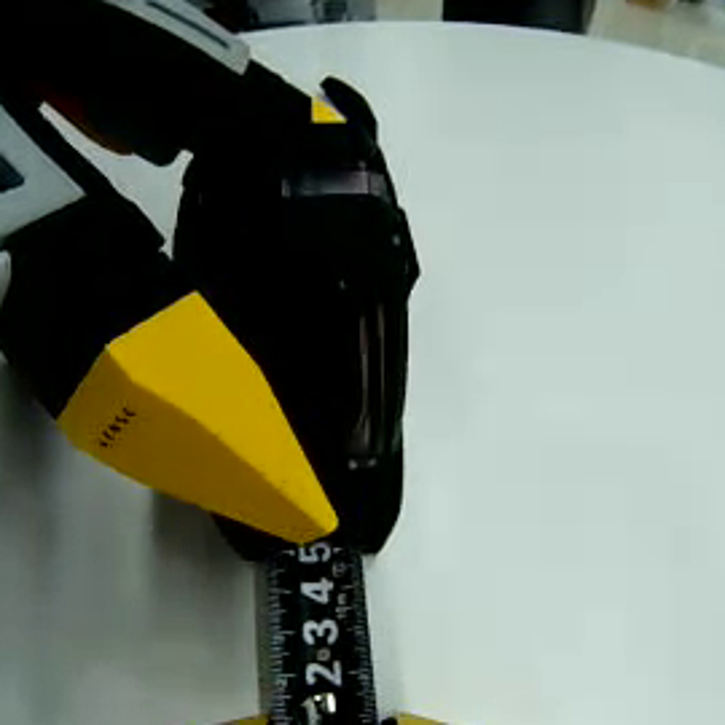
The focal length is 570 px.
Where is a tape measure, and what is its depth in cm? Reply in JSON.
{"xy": [320, 699], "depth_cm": 10.9}
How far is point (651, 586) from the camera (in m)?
0.14
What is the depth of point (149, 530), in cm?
15.9
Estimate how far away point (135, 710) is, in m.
0.13
